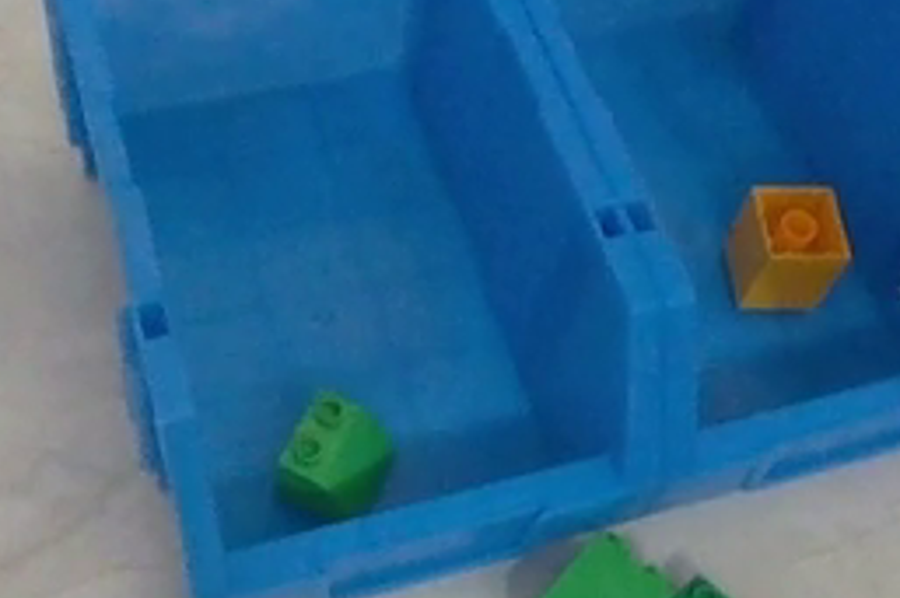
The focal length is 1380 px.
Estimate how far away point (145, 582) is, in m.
0.461
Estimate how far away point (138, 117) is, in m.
0.561
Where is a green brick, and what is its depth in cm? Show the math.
Position in the image: (330, 452)
Opposite edges: (311, 514), (364, 408)
Size in the image = sqrt((364 - 311)**2 + (514 - 408)**2) = 119 px
Physical size ~ 4.0 cm
Depth = focal length * physical size / size in the image = 1380 * 4.0 / 119 = 46.4 cm
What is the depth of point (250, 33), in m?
0.542
